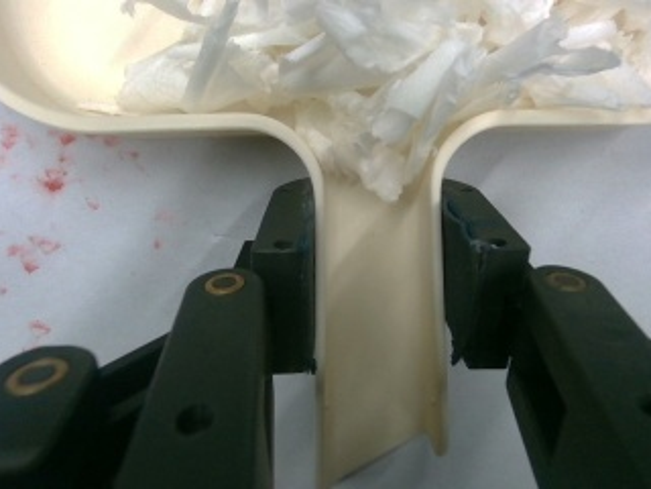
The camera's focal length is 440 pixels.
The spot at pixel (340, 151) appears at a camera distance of 8.7cm.
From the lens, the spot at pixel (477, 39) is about 7.9cm away.
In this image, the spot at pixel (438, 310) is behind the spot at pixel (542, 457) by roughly 2.3cm.
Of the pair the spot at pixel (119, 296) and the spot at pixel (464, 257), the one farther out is the spot at pixel (119, 296).
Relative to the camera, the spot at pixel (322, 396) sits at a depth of 8.4cm.
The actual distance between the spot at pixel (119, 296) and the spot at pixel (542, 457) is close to 9.6cm.
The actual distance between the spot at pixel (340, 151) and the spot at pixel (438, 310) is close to 3.6cm.
